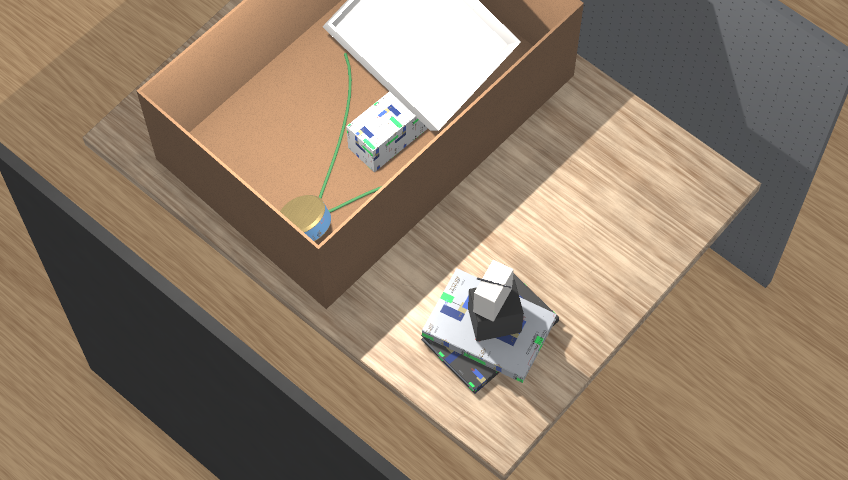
The book at pixel <493, 351> lies at roughly 9.0 ft from the camera.
The distance from the camera to the spot at <398, 453> is 11.6 ft.
The range from the camera to the box at pixel <383, 131> is 9.5 ft.
Relative to the camera, the spot at <402, 212> sits at a depth of 9.2 ft.
A straight line from the spot at <398, 453> to the book at pixel <493, 351> would be 2.7 ft long.
From the spot at <315, 283> to the box at pixel <383, 131> it is 0.9 ft.
